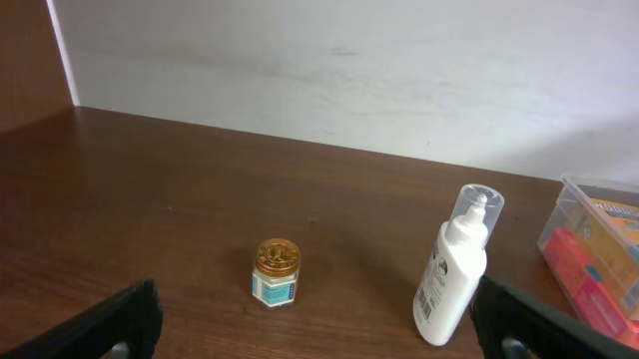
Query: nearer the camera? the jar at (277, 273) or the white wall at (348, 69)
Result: jar
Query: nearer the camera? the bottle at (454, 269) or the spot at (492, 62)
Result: bottle at (454, 269)
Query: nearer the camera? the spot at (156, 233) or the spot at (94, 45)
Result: spot at (156, 233)
